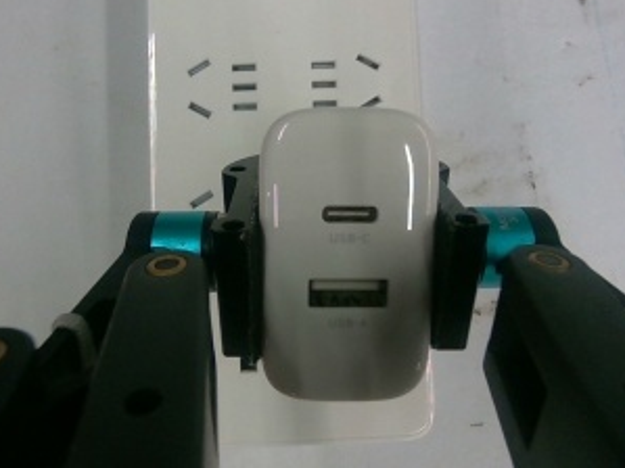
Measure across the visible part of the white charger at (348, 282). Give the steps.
Physical size ≈ 5.7 cm
Edges: (348, 109), (348, 400)
Size in the image = 400 - 109 = 291 px
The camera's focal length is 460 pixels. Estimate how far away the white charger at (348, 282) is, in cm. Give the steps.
Distance = focal length × physical size / size in the image = 460 × 5.7 / 291 = 9.0 cm
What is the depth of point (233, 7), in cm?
14.5
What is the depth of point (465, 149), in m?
0.173
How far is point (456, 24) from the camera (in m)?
0.176
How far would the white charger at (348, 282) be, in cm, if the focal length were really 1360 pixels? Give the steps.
Distance = focal length × physical size / size in the image = 1360 × 5.7 / 291 = 26.6 cm
